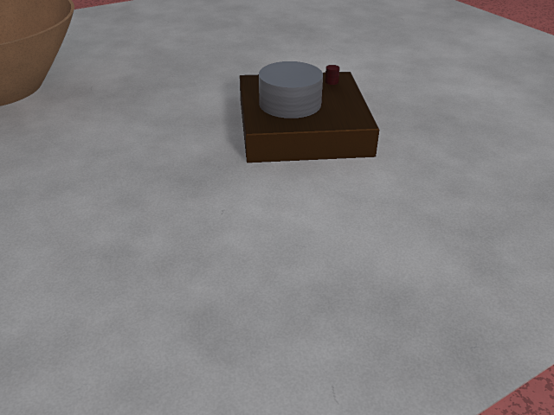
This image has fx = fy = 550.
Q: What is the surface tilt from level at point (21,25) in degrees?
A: 57°
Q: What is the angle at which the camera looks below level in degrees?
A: 37°
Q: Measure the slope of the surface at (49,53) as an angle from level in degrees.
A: 56°
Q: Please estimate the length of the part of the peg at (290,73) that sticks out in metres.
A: 0.016 m
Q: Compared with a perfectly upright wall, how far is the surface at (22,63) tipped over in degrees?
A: 32°
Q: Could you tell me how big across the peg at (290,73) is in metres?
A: 0.032 m
